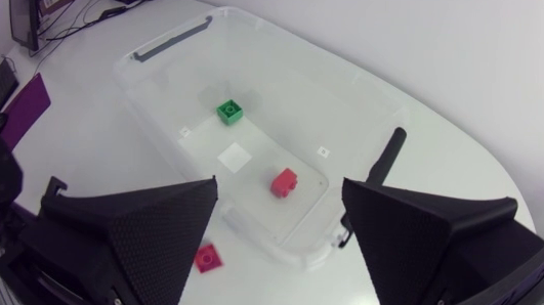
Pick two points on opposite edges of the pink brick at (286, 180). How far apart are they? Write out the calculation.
Real size ≈ 4.5 cm
Endpoints: (273, 195), (294, 171)
Size in pixels = sqrt((294 - 273)^2 + (195 - 171)^2) = 32 px
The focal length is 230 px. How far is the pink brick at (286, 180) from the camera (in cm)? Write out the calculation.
Distance from the camera = focal length * real size / size in pixels = 230 * 4.5 / 32 = 32.3 cm
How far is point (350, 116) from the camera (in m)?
0.259
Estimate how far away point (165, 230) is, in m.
0.061
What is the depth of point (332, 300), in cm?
23.8
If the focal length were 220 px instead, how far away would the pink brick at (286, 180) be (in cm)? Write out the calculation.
Distance from the camera = focal length * real size / size in pixels = 220 * 4.5 / 32 = 30.9 cm
